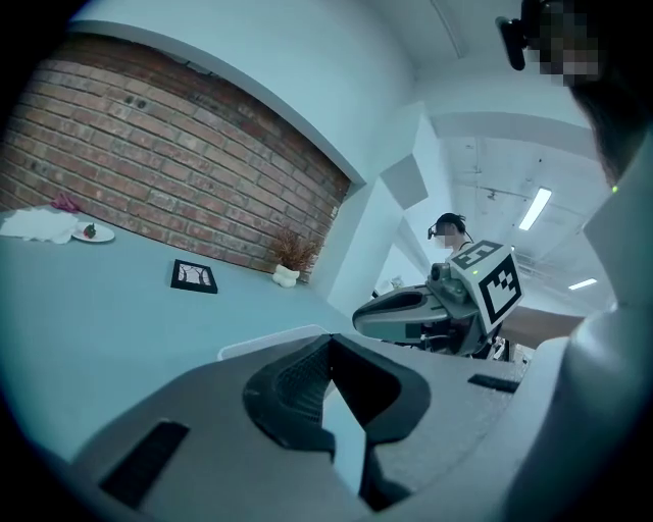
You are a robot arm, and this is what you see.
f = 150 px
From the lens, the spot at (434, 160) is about 0.85 m away.
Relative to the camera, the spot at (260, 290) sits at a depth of 0.49 m.
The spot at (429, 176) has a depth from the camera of 0.84 m.
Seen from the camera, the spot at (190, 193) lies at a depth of 0.43 m.
